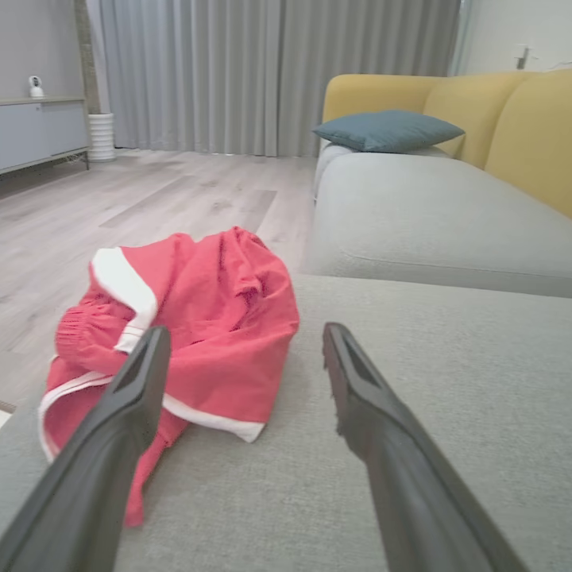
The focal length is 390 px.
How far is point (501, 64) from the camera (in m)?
2.113
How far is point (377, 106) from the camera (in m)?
2.590
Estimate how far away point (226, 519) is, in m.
0.219
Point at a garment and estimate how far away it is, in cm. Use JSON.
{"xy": [204, 334], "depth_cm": 28.5}
